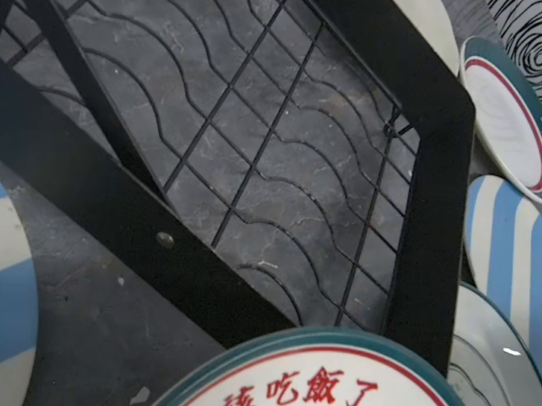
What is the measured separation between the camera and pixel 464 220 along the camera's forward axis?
0.34 metres

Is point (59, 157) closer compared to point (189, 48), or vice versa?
point (59, 157)

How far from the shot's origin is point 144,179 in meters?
0.19

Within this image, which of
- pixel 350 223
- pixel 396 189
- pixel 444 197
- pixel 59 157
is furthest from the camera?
pixel 396 189

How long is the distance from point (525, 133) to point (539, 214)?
0.10 meters

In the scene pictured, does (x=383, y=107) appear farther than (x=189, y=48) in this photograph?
Yes

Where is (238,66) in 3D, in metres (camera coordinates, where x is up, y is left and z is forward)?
(0.080, 0.023, 0.329)

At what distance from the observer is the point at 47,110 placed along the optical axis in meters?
0.18

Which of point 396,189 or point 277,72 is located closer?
point 277,72

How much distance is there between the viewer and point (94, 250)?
0.798 feet

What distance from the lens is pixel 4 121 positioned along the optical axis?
19.1 centimetres

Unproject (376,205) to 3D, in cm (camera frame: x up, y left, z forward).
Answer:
(-0.3, -7.2, 36.7)

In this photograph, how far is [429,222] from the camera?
1.182 ft

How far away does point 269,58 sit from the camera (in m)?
0.35

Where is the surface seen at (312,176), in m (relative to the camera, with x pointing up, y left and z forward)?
(0.015, -0.025, 0.337)

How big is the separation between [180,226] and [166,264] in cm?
2.6

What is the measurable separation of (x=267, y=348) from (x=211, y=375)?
0.02 meters

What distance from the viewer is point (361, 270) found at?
1.077ft

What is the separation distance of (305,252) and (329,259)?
20 millimetres

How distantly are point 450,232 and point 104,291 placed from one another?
0.721 feet

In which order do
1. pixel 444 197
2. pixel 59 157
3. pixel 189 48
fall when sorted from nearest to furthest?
pixel 59 157 < pixel 189 48 < pixel 444 197

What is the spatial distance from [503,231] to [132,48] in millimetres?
401

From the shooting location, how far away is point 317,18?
42.0 cm
